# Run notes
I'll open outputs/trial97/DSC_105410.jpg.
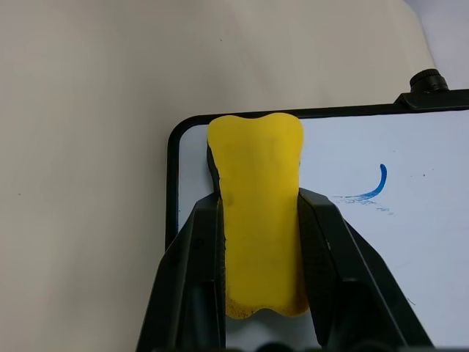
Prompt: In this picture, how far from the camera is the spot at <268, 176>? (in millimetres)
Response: Close to 94 millimeters.

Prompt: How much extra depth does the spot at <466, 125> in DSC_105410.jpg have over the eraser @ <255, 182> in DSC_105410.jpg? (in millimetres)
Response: Approximately 24 millimeters.

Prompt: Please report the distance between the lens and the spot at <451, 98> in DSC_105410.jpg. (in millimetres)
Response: It's about 121 millimeters away.

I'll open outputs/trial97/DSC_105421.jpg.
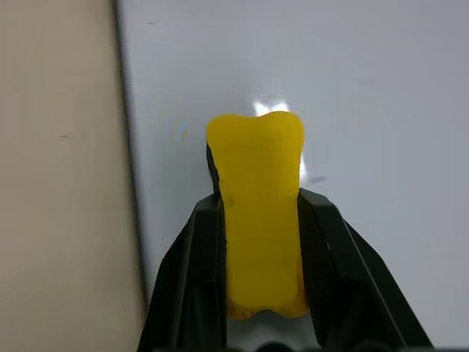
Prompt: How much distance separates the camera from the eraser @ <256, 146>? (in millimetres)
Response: Roughly 94 millimeters from the viewpoint.

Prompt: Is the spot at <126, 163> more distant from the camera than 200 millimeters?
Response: No

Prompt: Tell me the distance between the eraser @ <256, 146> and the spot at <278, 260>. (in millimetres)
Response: The distance is about 36 millimeters.

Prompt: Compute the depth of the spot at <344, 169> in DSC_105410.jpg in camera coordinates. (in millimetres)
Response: Looks like 113 millimeters.

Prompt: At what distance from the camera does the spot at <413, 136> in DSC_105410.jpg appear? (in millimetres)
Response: I'd say 117 millimeters.

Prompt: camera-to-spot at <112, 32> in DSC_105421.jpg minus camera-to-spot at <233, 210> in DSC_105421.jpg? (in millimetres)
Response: The spot at <112, 32> in DSC_105421.jpg is farther by 39 millimeters.

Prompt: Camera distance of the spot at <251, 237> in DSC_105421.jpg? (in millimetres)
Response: Approximately 85 millimeters.

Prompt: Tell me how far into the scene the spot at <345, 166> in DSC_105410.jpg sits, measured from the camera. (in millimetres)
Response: It's roughly 113 millimeters from the lens.

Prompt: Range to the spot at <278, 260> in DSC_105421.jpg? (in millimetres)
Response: It's roughly 84 millimeters from the lens.

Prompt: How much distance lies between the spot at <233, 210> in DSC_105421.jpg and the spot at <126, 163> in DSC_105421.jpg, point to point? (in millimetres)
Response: Close to 56 millimeters.

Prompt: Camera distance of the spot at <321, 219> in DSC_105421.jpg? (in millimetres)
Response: 73 millimeters or so.

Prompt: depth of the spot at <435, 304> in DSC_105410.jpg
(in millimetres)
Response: That's 95 millimeters.

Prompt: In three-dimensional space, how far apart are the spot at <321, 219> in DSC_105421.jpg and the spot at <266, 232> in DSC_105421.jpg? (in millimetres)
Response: Around 18 millimeters.

